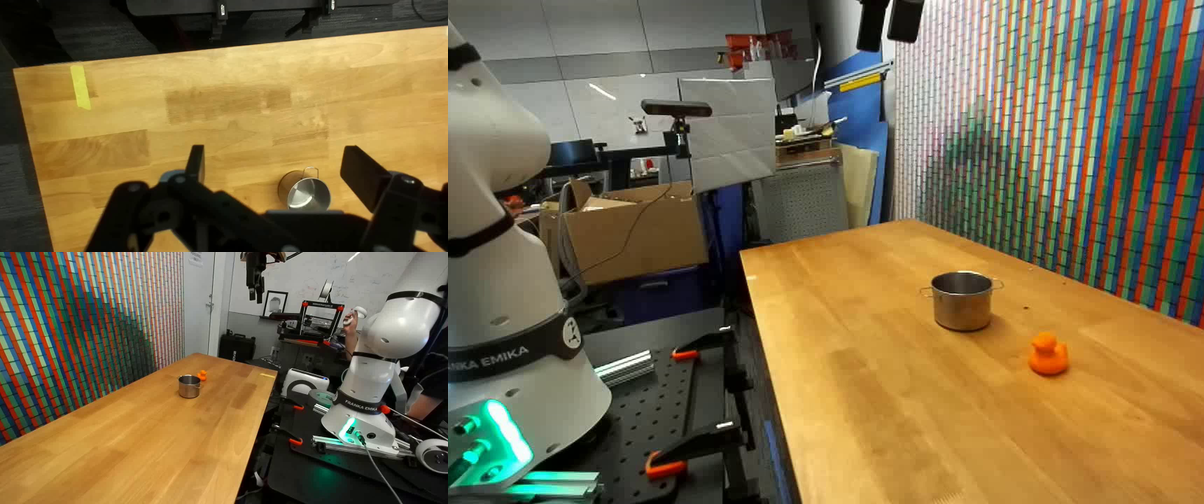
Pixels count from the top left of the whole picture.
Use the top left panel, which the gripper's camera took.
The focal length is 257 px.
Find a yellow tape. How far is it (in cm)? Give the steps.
Position in the image: (80, 87)
Edge pixels: (75, 65), (84, 109)
Size in pixels = sqrt((84 - 75)^2 + (109 - 65)^2) = 45 px
Real size: about 8.7 cm
Depth = focal length * real size / size in pixels = 257 * 8.7 / 45 = 49.7 cm
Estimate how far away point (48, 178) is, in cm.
52.7
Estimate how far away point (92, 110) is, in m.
0.52
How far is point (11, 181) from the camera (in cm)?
133.1
